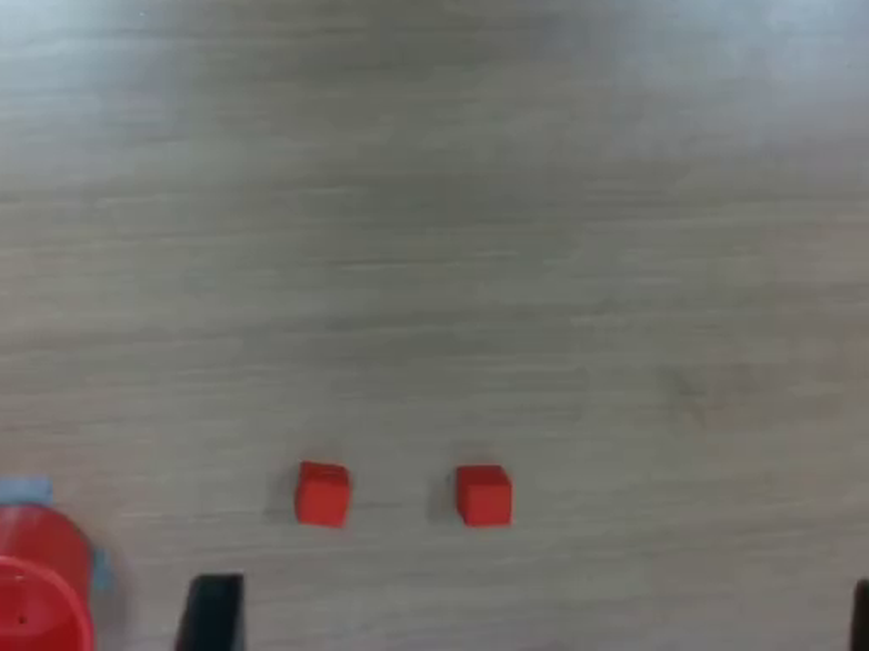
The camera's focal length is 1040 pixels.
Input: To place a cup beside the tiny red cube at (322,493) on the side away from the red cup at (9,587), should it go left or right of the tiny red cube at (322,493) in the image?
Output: right
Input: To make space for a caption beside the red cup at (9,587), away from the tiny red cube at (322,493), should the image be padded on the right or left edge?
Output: left
